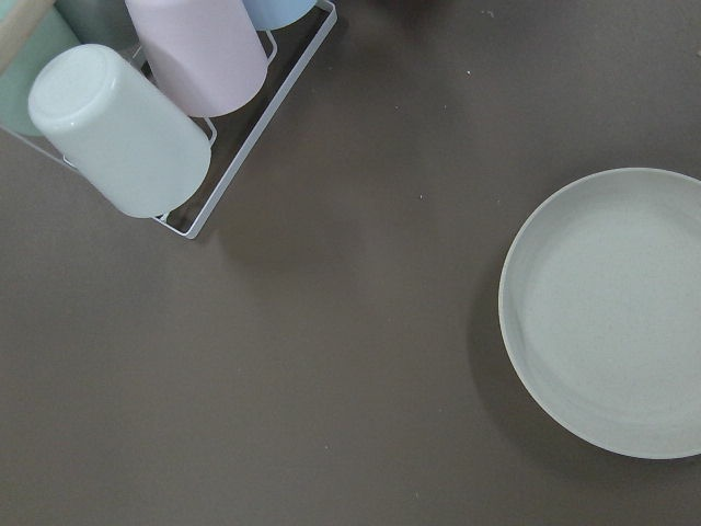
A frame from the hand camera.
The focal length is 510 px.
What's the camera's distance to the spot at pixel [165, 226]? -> Maybe 420 mm.
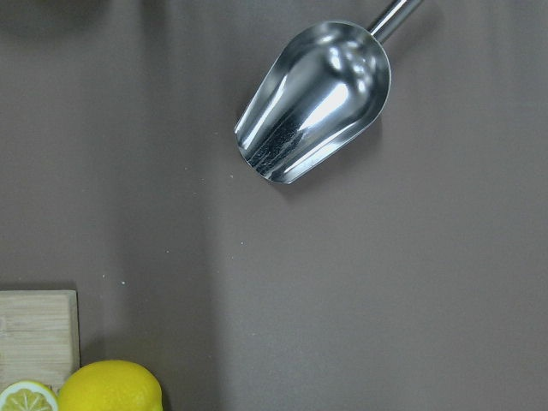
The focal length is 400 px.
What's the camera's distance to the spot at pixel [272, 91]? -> Maybe 343 mm.
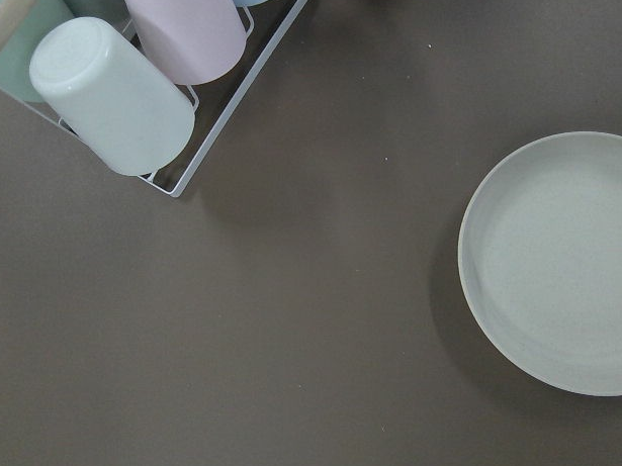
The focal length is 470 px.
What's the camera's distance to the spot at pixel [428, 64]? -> Maybe 416 mm.
